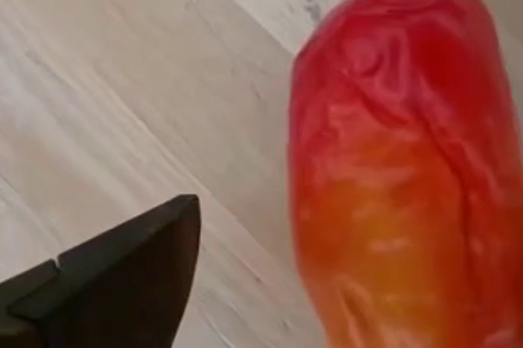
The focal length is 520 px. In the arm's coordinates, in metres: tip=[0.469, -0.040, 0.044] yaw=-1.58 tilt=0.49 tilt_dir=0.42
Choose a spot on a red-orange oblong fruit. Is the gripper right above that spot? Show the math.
Red-orange oblong fruit: pixel (424, 244)
Going straight down, the gripper lands at: (379, 213)
Error right in the image ≈ 0.010 m
Error up in the image ≈ -0.005 m
Image right, in the arm's axes = (cos(yaw), sin(yaw)) = (cos(-1.58), sin(-1.58)) = (-0.009, -1.000)
Image up, in the arm's axes = (-sin(yaw), cos(yaw)) = (1.000, -0.009)
Move = error right × image right + error up × image up = 0.010 × (-0.009, -1.000) + (-0.005) × (1.000, -0.009) = (-0.005, -0.010) m
Target = tip + move = (0.469, -0.040) + (-0.005, -0.010) = (0.464, -0.050) m
Length of the move = √((-0.005)² + (-0.010)²) = 0.011 m
Lined up (within 0.02 m)? 0.011 < 0.02, so yes
